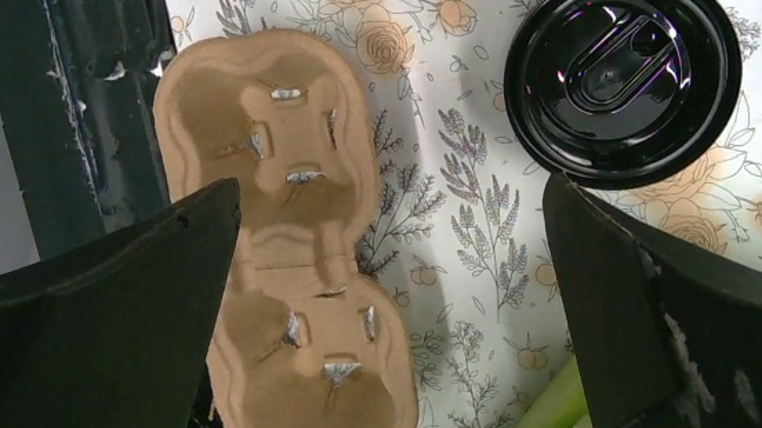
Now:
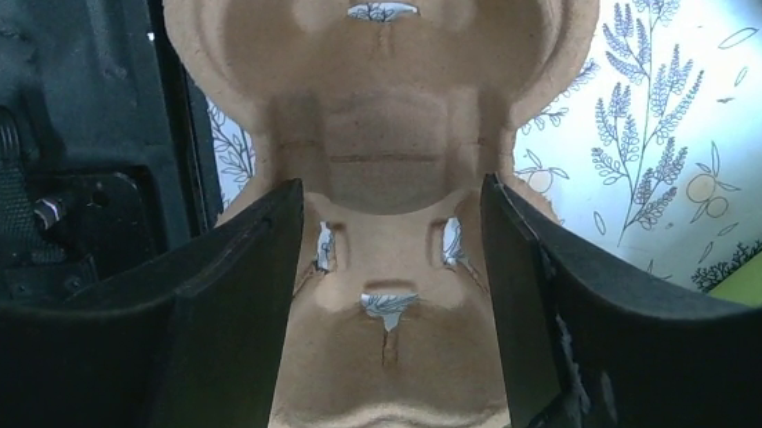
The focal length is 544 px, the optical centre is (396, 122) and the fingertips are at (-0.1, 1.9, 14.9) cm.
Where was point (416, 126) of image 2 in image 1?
[296, 246]
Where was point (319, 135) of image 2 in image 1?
[248, 255]
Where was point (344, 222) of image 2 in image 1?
[304, 312]
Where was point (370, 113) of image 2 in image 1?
[271, 240]
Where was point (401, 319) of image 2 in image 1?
[345, 380]
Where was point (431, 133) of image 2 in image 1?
[305, 250]
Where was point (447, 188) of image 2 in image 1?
[322, 283]
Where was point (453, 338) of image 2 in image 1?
[373, 393]
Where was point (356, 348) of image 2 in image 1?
[312, 399]
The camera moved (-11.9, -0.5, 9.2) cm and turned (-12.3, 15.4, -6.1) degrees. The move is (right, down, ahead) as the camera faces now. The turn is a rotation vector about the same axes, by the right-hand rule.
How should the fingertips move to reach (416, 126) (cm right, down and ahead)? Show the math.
Match in image 1: (296, 246)
Lens distortion: small
Without the rotation = (296, 246) rotated by (12.3, -15.4, 6.1) degrees = (130, 112)
Disparity in x = 130 - 416 = -286 px
Pixels from centre = 130 - 396 = -266 px
Depth = (focal length * move right - pixels from centre * move ahead) / disparity = (544 * (-11.9) - (-266) * 9.2) / (-286) = (-6473.6 - (-2447.2)) / (-286) = -4026.4 / (-286) = 14.1 cm
Right of the camera = (x - centre x) * depth / focal length = (416 - 396) * 14.1 / 544 = 0.5 cm
Down from the camera = (y - centre y) * depth / focal length = (126 - 122) * 14.1 / 544 = 0.1 cm
Offset = (right, down, depth) - fingertips = (0.5, 0.1, 14.1) - (-0.1, 1.9, 14.9) = (0.6, -1.8, -0.8) cm
If I closed now, would that point be between the fingertips? maybe
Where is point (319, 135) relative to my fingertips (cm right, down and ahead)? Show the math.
Match in image 1: (248, 255)
Lens distortion: small
Without the rotation = (248, 255) rotated by (12.3, -15.4, 6.1) degrees = (72, 118)
Disparity in x = 72 - 319 = -247 px
Pixels from centre = 72 - 396 = -324 px
Depth = (focal length * move right - pixels from centre * move ahead) / disparity = (544 * (-11.9) - (-324) * 9.2) / (-247) = (-6473.6 - (-2980.8)) / (-247) = -3492.8 / (-247) = 14.1 cm
Right of the camera = (x - centre x) * depth / focal length = (319 - 396) * 14.1 / 544 = -2.0 cm
Down from the camera = (y - centre y) * depth / focal length = (135 - 122) * 14.1 / 544 = 0.3 cm
Offset = (right, down, depth) - fingertips = (-2.0, 0.3, 14.1) - (-0.1, 1.9, 14.9) = (-1.9, -1.6, -0.8) cm
If I closed now, would that point be between the fingertips? maybe
